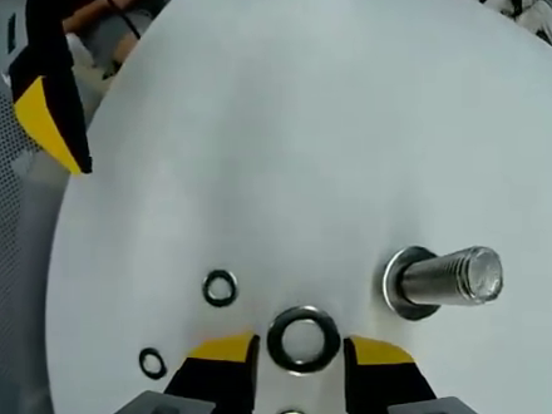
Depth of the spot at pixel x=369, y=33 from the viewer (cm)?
18.2

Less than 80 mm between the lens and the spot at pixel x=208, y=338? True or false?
False

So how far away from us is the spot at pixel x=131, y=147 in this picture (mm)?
161

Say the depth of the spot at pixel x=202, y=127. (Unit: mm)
159

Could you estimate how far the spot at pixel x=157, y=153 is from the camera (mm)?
157

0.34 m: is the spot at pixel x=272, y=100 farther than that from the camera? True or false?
False

